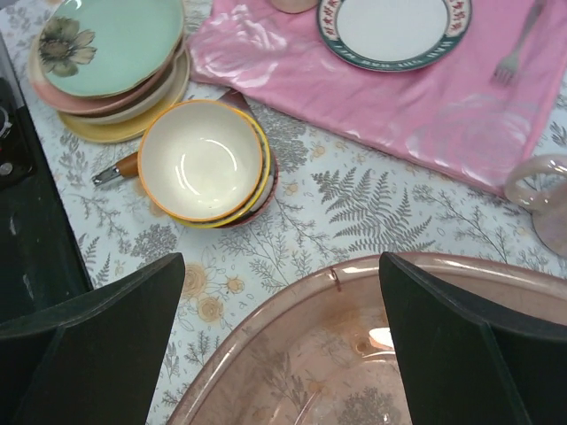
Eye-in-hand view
Operator: If someone pokes the right side of the wooden handle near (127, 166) from the camera's perspective, does it slide farther or closer with respect to the pinkish mug?
Robot: Farther.
Operator: Suppose a sheet of paper hides the photo's right half. Would most of the white blue-rimmed plate near (386, 35) be hidden?
Robot: Yes.
Operator: If the pinkish mug stays put and the wooden handle is nudged sideways toward it, is the wooden handle nudged right or left?
Robot: Right.
